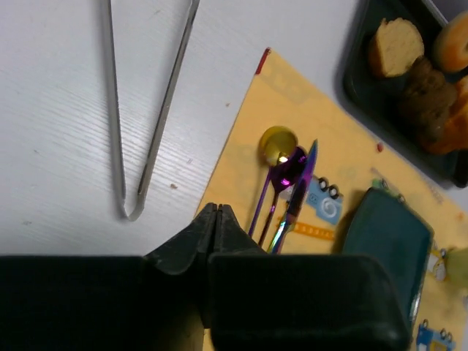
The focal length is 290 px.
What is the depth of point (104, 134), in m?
0.246
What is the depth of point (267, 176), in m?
0.323
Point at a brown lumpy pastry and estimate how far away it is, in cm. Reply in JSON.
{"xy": [428, 96], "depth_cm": 40.1}
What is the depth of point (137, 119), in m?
0.260
